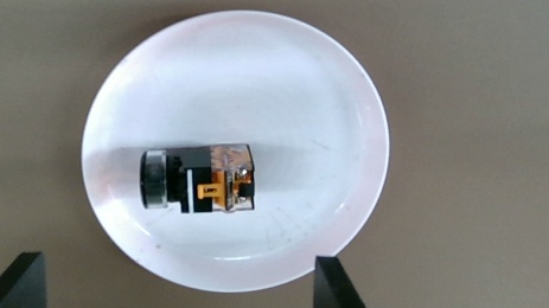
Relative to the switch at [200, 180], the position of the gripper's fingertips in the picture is lower.
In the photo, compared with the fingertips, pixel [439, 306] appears lower.
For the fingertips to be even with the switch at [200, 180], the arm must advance 0.097 meters.
